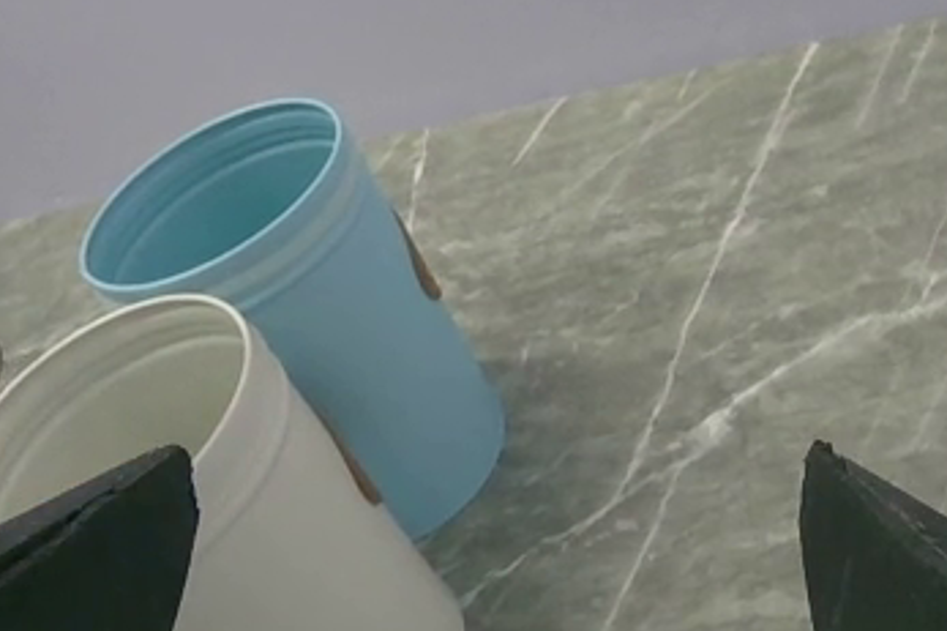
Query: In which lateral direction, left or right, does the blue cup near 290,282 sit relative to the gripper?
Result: left
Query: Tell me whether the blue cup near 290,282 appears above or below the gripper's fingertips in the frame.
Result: above
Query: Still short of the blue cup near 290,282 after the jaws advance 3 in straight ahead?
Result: yep
